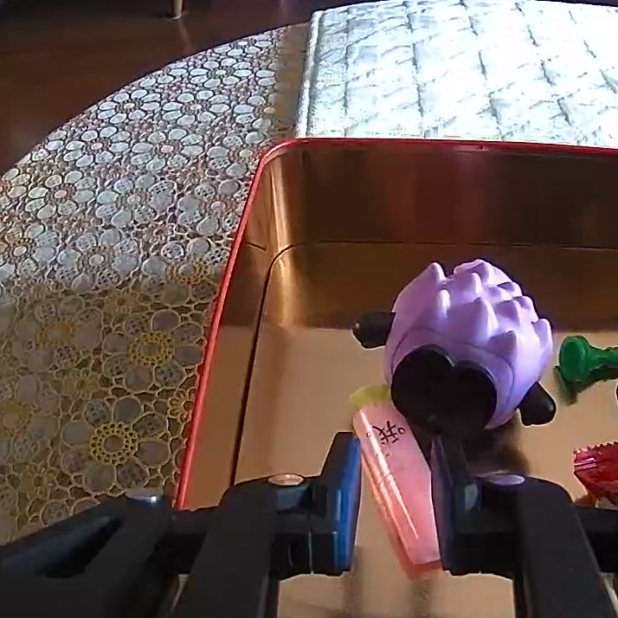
### Say how far the pink tube at (381,434) is from the purple spiky toy at (467,356).
Approximately 3.5 centimetres

### Looking at the purple spiky toy, how wide is it?
Approximately 5.0 centimetres

